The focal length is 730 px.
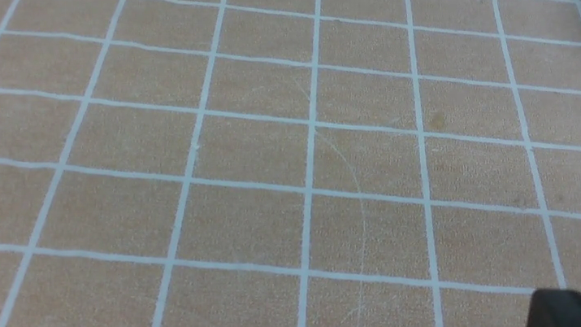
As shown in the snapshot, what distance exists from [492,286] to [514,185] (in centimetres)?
5.6

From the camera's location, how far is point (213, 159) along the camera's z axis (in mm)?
296

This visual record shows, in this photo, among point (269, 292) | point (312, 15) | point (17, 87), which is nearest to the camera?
point (269, 292)

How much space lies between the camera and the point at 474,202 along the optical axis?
295mm

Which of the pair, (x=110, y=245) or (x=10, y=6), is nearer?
(x=110, y=245)

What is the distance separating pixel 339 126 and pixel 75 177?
0.111 m

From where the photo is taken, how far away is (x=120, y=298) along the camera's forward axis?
248 mm

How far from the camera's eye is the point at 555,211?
0.974 ft

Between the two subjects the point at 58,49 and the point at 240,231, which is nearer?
the point at 240,231

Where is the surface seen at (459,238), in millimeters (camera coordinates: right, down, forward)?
(65, 29, 281)

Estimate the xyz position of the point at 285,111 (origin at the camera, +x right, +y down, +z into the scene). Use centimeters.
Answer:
(-0.2, -2.3, 32.0)

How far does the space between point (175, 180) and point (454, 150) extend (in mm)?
120

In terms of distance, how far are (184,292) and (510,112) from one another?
0.579 ft

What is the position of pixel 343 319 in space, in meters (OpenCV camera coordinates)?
(0.018, 0.053, 0.251)

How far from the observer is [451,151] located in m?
0.315

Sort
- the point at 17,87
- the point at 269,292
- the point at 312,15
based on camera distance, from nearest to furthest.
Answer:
the point at 269,292
the point at 17,87
the point at 312,15

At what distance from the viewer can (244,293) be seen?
25.4cm

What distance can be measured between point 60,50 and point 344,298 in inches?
6.86

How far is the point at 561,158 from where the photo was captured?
318 mm

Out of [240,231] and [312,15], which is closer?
[240,231]

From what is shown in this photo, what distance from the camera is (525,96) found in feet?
1.138

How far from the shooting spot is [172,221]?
0.272m

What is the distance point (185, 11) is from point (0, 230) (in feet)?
0.495
